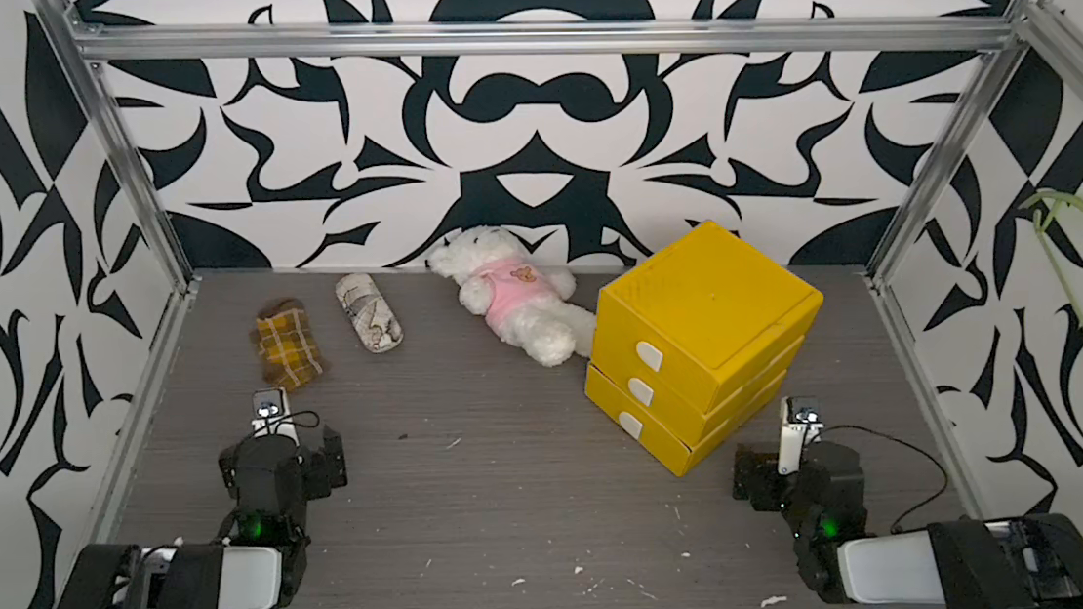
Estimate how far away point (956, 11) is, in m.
0.938
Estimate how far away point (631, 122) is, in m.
1.063
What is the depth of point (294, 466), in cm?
74.5
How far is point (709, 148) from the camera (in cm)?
110.3
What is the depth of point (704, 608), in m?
0.886
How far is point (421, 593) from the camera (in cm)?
90.0
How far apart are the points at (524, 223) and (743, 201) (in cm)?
35.2
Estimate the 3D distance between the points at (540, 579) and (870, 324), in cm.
70.4
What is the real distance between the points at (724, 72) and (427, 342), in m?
0.566
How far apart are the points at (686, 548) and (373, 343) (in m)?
0.525
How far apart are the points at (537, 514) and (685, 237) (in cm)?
41.0
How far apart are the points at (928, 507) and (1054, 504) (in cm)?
30.9
